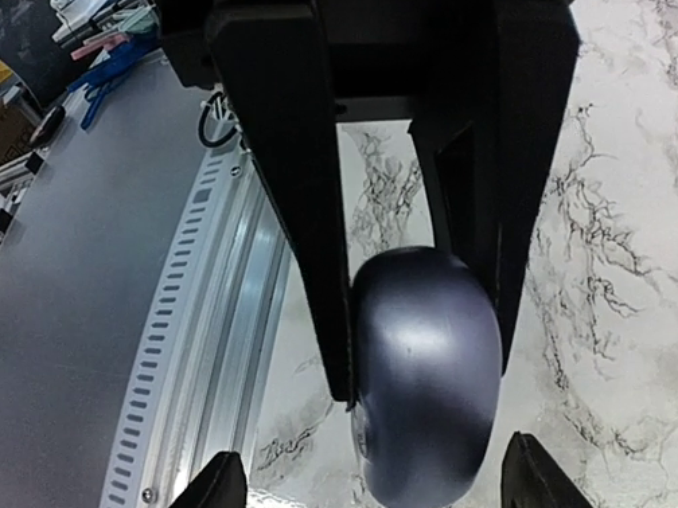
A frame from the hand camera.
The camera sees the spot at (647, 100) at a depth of 28.5 cm.
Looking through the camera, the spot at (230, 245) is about 36.1 cm away.
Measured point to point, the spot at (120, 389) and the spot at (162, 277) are 10.1 cm apart.
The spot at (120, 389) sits 33.0 cm from the camera.
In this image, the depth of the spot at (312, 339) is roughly 28.9 cm.
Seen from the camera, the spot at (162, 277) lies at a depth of 37.5 cm.
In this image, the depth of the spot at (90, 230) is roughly 45.9 cm.
